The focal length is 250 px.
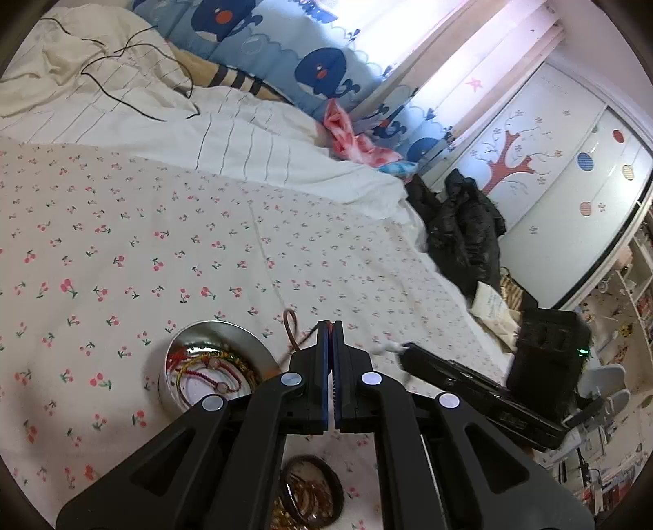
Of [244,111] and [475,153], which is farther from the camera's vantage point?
[475,153]

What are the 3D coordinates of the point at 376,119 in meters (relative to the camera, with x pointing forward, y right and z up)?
(0.940, 0.223, 0.631)

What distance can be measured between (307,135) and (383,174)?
13.19 inches

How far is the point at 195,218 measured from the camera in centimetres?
30.0

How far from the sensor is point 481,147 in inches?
55.07

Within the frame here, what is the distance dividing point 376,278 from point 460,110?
4.002 ft

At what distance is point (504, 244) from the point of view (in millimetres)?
1310

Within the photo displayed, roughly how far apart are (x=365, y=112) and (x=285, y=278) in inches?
35.65

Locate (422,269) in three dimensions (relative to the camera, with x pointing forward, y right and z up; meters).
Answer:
(0.735, 0.300, -0.011)

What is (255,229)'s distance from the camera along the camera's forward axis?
36.5 centimetres

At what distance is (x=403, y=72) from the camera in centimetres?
77.8

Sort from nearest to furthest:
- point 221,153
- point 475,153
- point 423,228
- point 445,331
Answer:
point 221,153 < point 445,331 < point 423,228 < point 475,153

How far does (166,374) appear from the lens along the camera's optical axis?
0.438ft

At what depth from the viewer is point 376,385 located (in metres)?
0.074

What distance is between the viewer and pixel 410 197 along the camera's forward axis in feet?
3.485

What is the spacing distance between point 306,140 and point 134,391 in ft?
2.892

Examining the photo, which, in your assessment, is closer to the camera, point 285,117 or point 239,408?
point 239,408

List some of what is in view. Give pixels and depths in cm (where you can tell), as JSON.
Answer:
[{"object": "thin brown cord bracelet", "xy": [291, 326]}, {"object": "round metal bowl", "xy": [249, 345], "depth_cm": 21.1}, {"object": "cherry-print bed sheet", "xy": [143, 244], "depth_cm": 22.5}, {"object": "black bag", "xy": [461, 228], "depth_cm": 87.1}]
